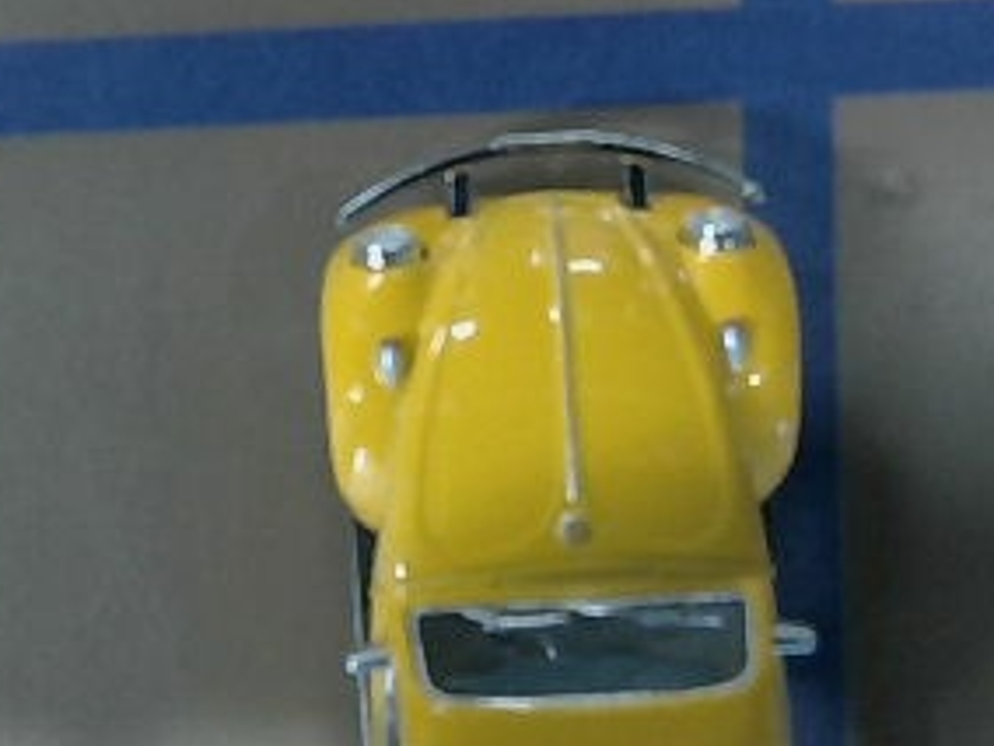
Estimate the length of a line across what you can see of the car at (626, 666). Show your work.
Physical size ≈ 4.1 cm
Edge pixels: (355, 675), (781, 661)
Size in pixels = √((781 - 355)² + (675 - 661)²) = 426 px
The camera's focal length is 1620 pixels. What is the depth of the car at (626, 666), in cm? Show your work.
Depth = focal length · physical size / size in pixels = 1620 · 4.1 / 426 = 15.6 cm
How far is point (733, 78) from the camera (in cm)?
18.0
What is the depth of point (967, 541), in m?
0.19
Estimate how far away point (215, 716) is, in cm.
19.0
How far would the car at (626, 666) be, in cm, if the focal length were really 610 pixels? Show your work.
Depth = focal length · physical size / size in pixels = 610 · 4.1 / 426 = 5.9 cm
